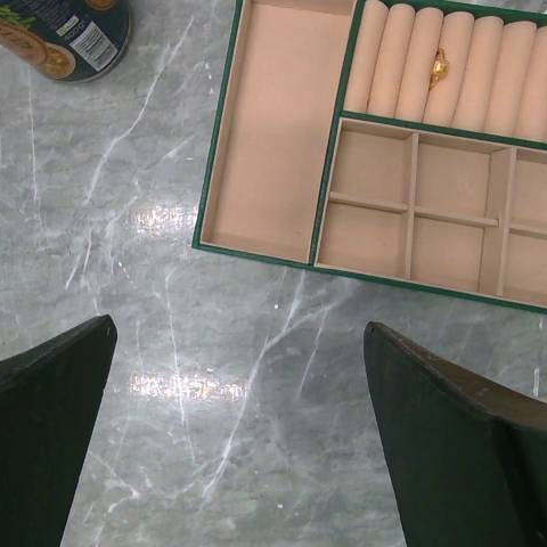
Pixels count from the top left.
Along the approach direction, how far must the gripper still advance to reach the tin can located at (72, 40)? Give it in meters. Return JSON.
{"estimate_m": 0.160}
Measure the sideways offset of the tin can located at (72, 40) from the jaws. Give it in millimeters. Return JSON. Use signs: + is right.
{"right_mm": -92}
